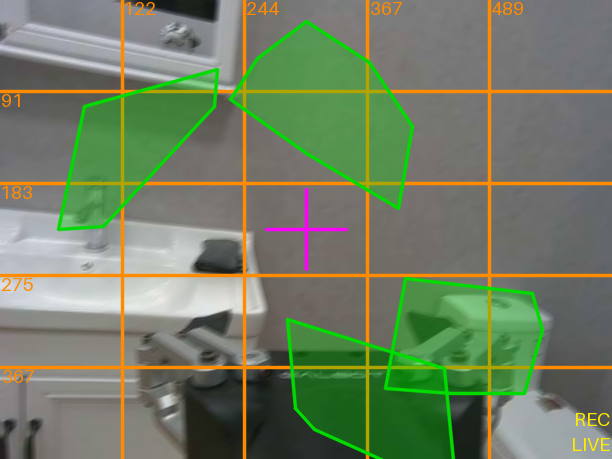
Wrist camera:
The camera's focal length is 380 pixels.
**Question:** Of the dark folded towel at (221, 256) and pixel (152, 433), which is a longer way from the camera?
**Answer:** dark folded towel at (221, 256)

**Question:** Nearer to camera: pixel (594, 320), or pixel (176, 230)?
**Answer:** pixel (176, 230)

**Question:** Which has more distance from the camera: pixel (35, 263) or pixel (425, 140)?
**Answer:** pixel (425, 140)

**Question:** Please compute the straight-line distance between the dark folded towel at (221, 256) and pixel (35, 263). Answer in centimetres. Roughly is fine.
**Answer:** 43

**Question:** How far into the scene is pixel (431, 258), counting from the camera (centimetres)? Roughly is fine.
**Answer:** 121

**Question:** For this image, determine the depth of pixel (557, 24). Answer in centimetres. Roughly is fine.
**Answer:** 108

